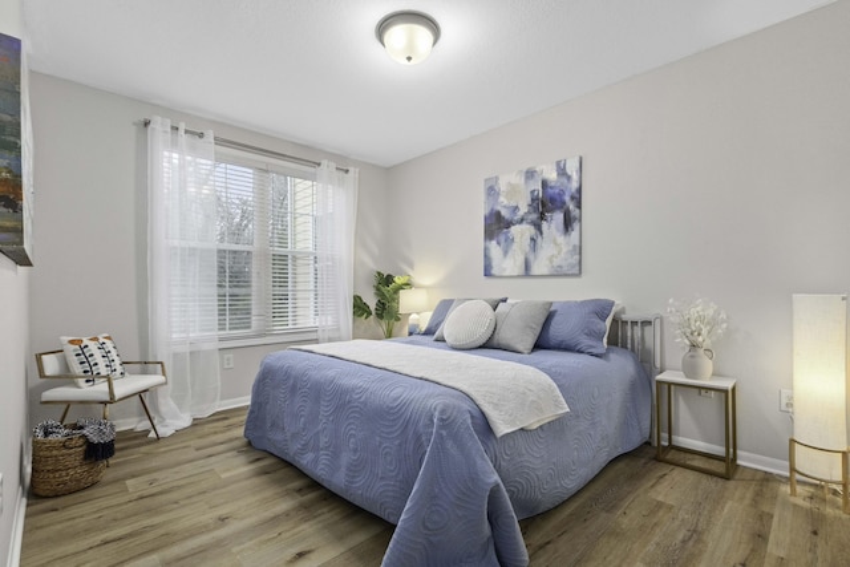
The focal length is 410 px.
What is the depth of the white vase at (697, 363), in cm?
244.9
